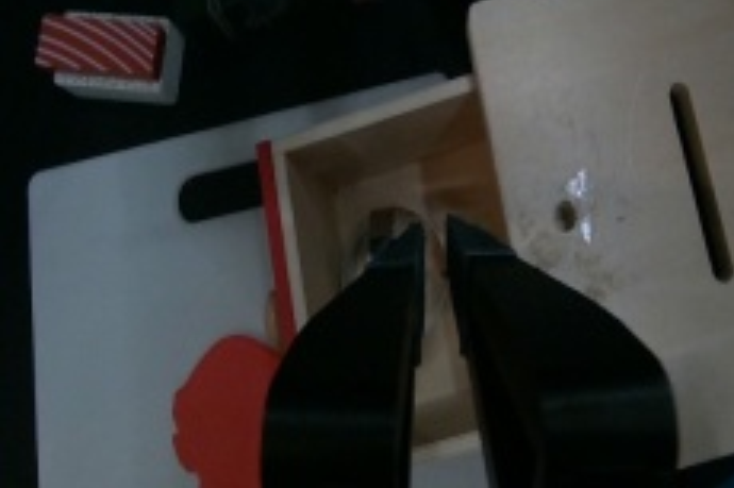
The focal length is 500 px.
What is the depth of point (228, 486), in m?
0.277
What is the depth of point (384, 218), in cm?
22.9
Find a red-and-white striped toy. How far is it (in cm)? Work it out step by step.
Position in the image: (113, 55)
Edges: (36, 52), (179, 62)
Apparent size = sqrt((179 - 36)**2 + (62 - 52)**2) = 143 px
Actual size ~ 8.3 cm
Distance = focal length * actual size / apparent size = 500 * 8.3 / 143 = 29.0 cm
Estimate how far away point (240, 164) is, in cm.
30.4
